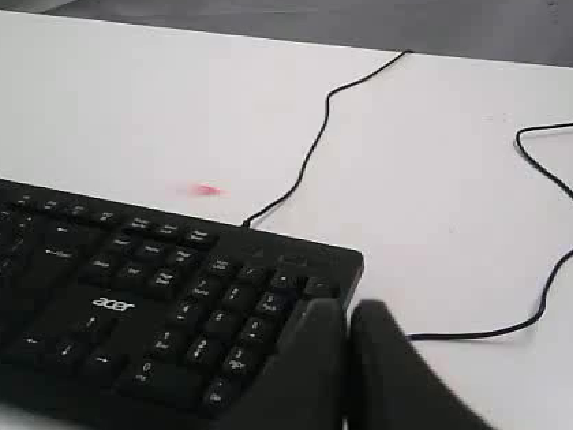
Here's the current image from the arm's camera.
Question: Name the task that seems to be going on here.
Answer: Reaching toward a computer keyboard

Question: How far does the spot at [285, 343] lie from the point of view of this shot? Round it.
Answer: 13 inches

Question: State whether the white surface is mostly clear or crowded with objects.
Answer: Mostly clear

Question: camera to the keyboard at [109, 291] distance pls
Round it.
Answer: 14 inches

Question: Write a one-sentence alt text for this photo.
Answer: A black Acer keyboard and dark cables lie on a white surface with a faint red mark.

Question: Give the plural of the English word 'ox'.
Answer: Oxen

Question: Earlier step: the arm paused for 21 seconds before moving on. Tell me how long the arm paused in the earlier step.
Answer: 21 seconds

